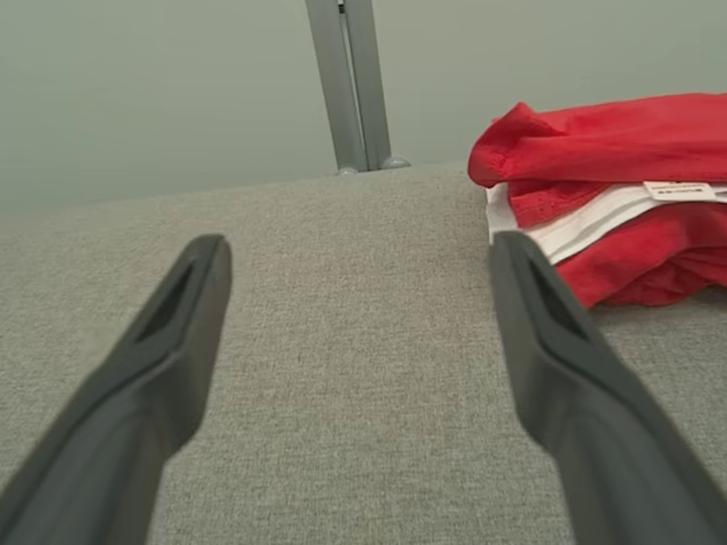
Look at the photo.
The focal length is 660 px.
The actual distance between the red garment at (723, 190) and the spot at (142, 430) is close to 11 inches.
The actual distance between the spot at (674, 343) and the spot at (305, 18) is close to 19 inches.
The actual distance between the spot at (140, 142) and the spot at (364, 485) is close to 22 inches.
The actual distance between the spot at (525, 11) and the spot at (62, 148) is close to 20 inches.
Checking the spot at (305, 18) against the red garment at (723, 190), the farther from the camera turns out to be the spot at (305, 18).
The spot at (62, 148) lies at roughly 28 inches from the camera.
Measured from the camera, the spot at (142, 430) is 3 inches away.
